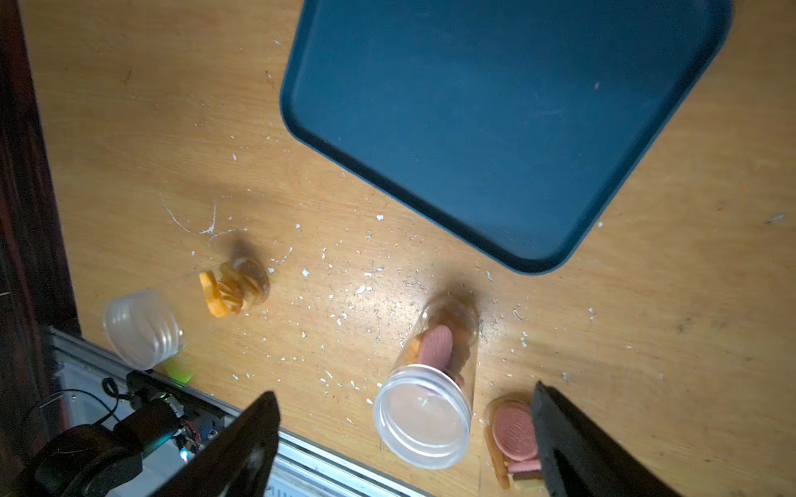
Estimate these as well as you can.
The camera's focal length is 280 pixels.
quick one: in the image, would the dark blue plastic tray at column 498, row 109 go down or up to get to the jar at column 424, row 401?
down

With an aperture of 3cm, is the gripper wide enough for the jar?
no

